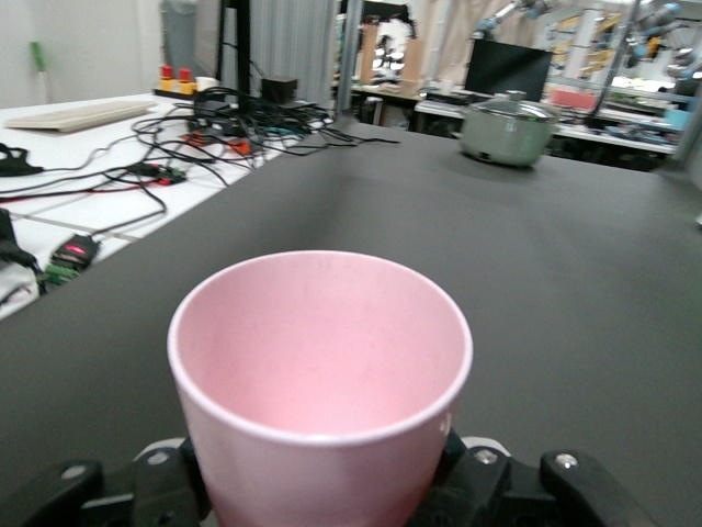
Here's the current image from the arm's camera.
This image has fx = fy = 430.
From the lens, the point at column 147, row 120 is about 113.4 cm away.
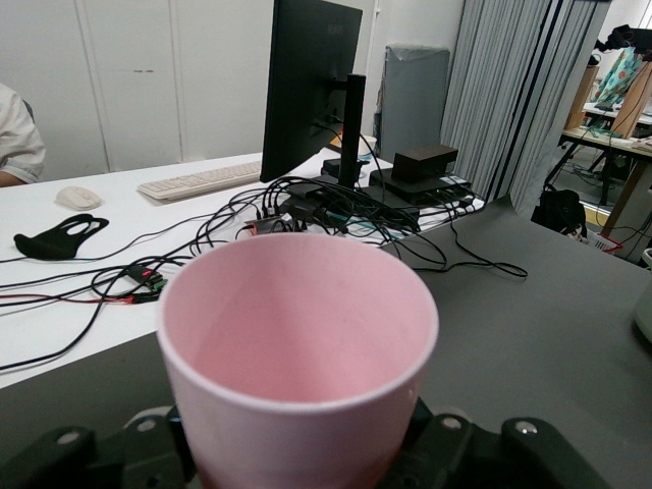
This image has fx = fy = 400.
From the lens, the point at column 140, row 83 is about 198.8 cm away.
